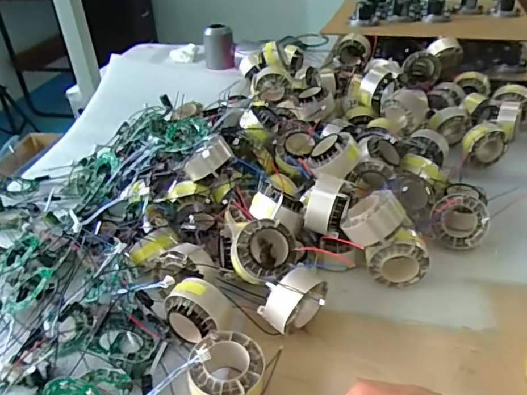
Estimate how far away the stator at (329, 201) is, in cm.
50.8
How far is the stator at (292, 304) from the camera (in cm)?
45.1
